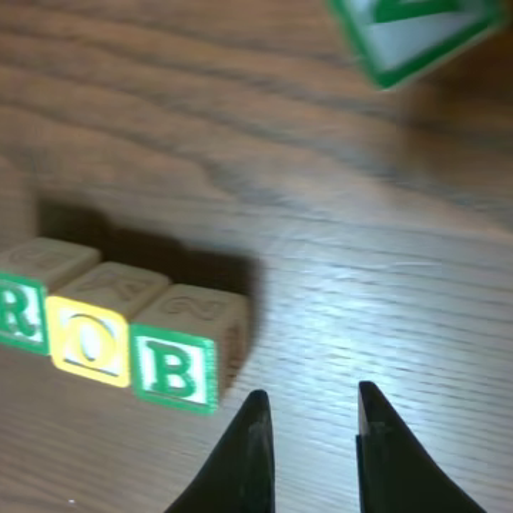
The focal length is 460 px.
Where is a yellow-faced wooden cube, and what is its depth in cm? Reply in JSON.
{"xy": [91, 308], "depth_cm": 14.8}
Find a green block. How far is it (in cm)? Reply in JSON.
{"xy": [173, 356], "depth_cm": 14.6}
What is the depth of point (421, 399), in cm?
16.3
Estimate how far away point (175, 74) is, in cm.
14.5
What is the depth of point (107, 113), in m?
0.16
